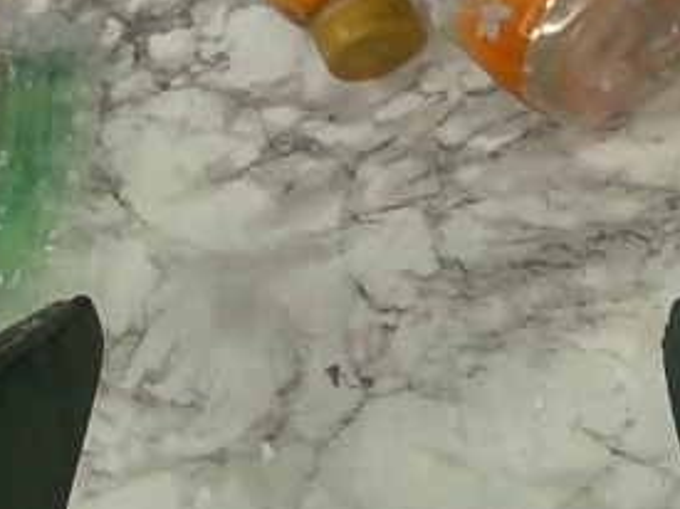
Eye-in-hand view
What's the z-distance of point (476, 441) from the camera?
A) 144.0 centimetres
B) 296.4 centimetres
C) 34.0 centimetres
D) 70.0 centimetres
C)
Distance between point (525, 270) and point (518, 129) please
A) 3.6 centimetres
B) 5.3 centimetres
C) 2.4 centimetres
B)
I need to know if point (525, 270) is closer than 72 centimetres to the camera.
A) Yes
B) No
A)
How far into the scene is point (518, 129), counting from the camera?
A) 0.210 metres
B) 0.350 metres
B)
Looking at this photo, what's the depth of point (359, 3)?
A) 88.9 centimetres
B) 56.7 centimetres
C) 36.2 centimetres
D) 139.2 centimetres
C)
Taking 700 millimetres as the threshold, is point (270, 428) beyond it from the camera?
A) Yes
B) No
B)
